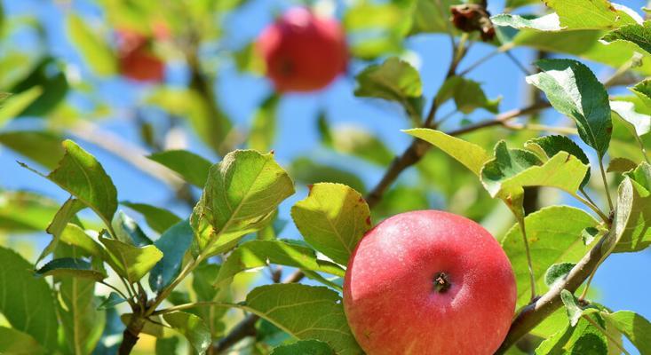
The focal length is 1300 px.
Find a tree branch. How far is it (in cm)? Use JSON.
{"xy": [551, 297], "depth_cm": 50.8}
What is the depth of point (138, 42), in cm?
124.8
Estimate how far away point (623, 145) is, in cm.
68.8
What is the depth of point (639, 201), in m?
0.488
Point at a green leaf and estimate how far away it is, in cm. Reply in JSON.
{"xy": [272, 256], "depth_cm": 54.6}
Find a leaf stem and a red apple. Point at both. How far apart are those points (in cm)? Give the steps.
Leaf stem: at (527, 257), depth: about 53.8 cm
Red apple: at (303, 51), depth: about 123.3 cm
Difference across the image: about 18.6 cm
Depth difference = 123.3 - 53.8 = 69.5 cm
Total distance = sqrt(difference across the image^2 + depth difference^2) = sqrt(18.6^2 + 69.5^2) = 71.9 cm
